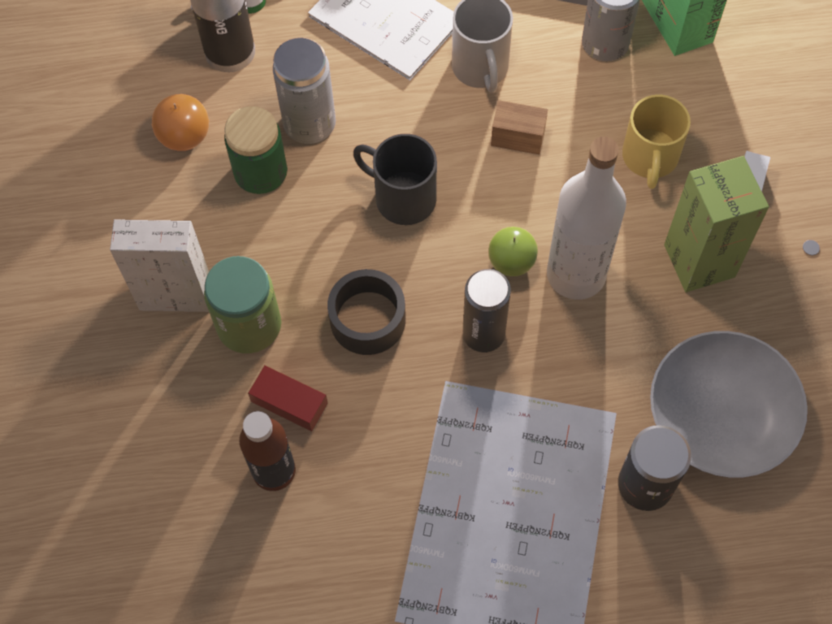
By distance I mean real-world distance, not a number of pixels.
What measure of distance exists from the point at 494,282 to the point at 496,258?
11.9 centimetres

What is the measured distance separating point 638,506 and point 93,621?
63.8 cm

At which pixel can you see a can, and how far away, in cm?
(654, 468), 145.1 cm

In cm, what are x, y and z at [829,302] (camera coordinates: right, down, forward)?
(51.6, -1.2, 166.2)

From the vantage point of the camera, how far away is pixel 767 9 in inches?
72.59

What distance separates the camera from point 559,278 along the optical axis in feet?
5.367

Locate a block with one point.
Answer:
[288,398]

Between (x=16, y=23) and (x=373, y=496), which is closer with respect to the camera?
(x=373, y=496)

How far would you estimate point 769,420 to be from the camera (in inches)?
62.72

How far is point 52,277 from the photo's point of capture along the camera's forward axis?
1.689 m

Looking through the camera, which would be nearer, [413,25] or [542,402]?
[542,402]

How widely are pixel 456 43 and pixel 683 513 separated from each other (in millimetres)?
667

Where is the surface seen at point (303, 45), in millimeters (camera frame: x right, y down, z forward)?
(-139, -329, 1649)

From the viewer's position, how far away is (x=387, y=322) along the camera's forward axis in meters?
1.658

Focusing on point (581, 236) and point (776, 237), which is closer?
point (581, 236)

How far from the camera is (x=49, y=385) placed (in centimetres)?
163.0

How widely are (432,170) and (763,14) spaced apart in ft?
1.823

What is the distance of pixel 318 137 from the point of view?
1.749 metres

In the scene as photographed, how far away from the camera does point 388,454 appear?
1589mm
